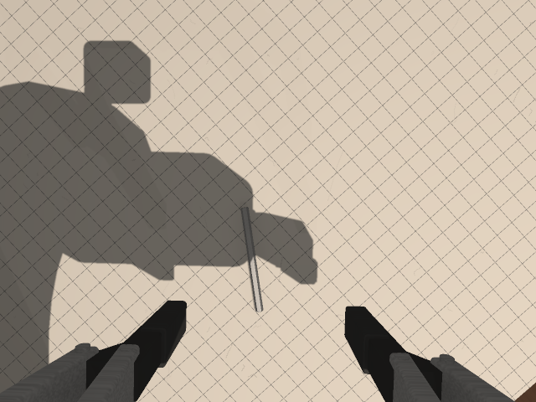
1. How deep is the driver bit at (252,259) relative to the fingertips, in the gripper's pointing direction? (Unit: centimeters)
4.6 cm
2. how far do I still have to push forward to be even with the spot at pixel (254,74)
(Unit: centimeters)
5.1 cm
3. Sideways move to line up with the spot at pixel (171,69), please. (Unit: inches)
Left: 2.4 in
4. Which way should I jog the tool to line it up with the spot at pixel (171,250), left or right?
Left
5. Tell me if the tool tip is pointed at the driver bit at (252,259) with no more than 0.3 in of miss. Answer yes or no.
No
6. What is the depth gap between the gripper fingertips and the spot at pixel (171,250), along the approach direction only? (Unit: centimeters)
5.1 cm
